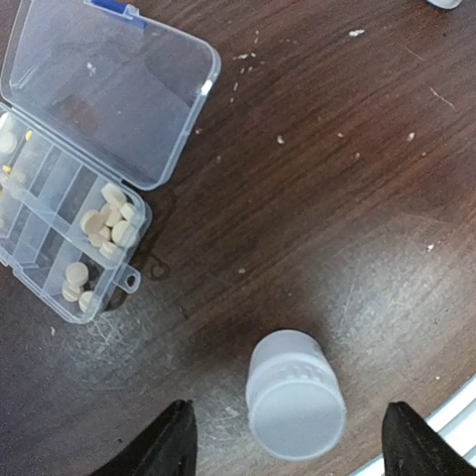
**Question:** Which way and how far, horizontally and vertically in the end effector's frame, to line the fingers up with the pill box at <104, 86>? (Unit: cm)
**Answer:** 8.4 centimetres to the left, 10.2 centimetres up.

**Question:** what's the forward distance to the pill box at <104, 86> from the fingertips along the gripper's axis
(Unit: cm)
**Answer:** Approx. 7.7 centimetres.

